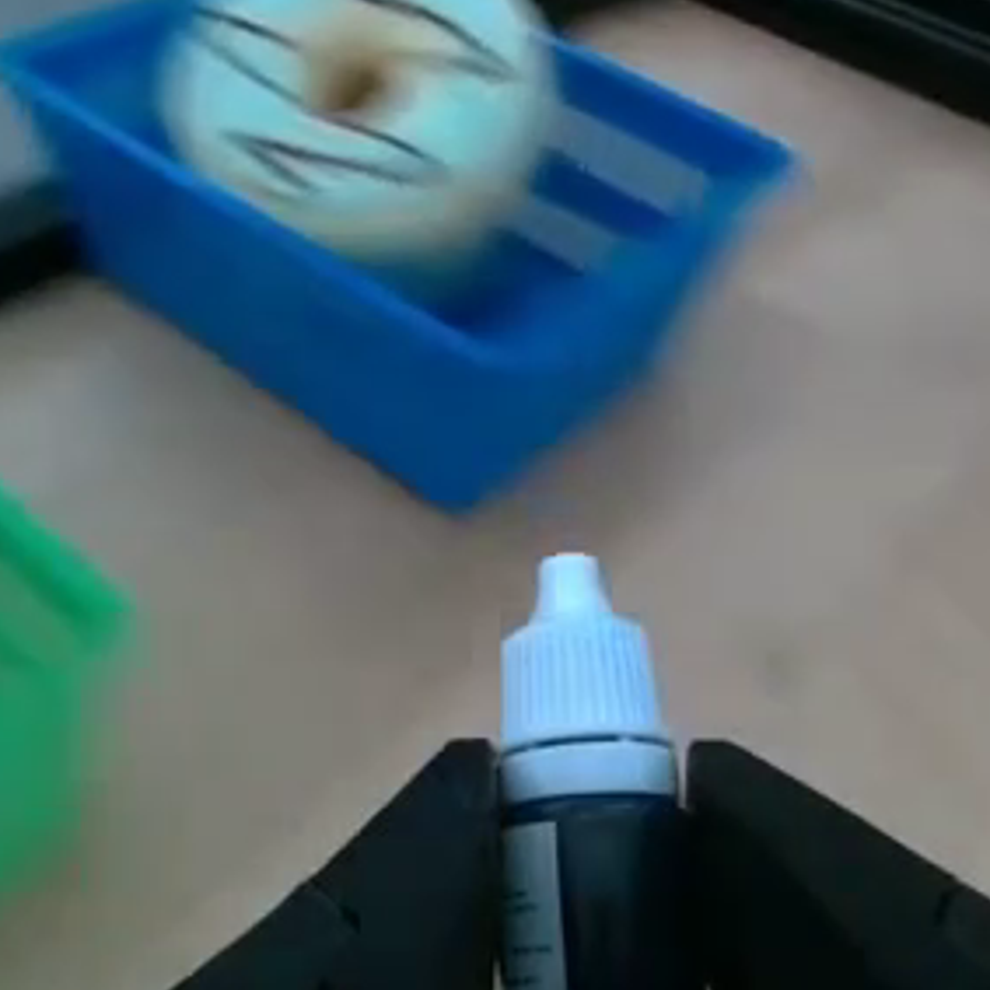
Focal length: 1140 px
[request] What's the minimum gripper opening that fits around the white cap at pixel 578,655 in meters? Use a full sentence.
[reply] To grasp the white cap at pixel 578,655, the gripper must open about 0.013 m.
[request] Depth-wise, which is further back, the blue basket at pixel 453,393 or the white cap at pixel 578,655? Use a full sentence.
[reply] Between the blue basket at pixel 453,393 and the white cap at pixel 578,655, the greater distance from the camera belongs to the blue basket.
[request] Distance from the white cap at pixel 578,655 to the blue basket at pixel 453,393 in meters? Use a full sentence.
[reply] distance from the blue basket at pixel 453,393 to the white cap at pixel 578,655 is roughly 0.124 m
